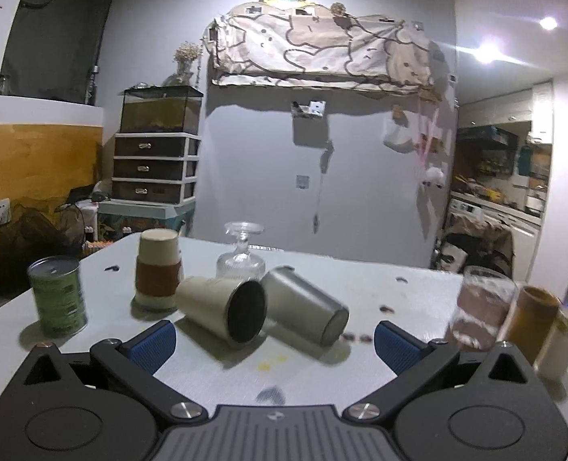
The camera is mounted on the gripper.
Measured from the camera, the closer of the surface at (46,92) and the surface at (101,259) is the surface at (101,259).
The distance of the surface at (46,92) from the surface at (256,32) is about 94.4cm.
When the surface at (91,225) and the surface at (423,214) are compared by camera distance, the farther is the surface at (423,214).
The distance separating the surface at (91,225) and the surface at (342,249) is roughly 106.4cm.
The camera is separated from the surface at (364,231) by 128.8cm.
